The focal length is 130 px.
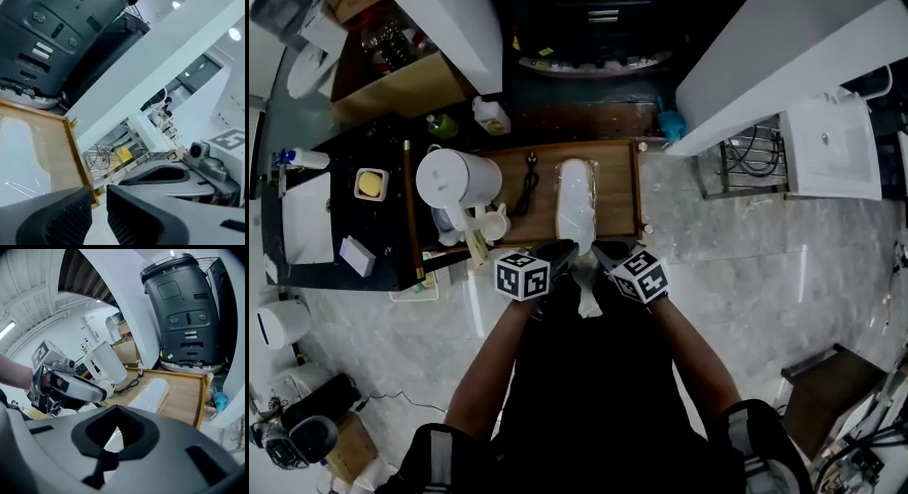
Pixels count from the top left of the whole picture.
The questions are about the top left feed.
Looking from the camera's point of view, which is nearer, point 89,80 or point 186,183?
point 186,183

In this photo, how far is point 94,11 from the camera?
1.841 feet

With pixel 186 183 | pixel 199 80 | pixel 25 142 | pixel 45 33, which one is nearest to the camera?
pixel 186 183

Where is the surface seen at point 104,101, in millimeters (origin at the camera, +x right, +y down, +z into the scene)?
(-104, -122, 746)

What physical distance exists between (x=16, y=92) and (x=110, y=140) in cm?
114.0

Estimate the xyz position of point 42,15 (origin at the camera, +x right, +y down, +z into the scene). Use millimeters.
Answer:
(-346, -504, 424)

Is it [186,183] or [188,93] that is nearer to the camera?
[186,183]

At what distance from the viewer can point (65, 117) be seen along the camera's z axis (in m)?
0.408

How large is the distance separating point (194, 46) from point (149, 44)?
253 millimetres

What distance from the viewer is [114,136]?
162.8cm

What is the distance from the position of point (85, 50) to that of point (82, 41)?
0.083 meters

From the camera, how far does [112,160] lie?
1585 mm

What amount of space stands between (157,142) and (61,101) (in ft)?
2.928

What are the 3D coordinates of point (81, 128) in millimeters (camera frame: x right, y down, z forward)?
(-253, 38, 782)

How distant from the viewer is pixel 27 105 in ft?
2.249

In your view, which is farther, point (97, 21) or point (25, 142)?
point (97, 21)

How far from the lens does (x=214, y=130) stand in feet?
15.949

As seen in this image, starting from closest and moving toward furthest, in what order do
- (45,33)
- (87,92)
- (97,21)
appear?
(45,33) → (97,21) → (87,92)

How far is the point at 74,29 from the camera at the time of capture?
0.579 m

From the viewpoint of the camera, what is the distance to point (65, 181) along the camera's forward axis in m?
0.275

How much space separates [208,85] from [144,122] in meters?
5.727

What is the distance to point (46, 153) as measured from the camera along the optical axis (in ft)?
0.907

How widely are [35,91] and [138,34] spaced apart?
87.5 cm
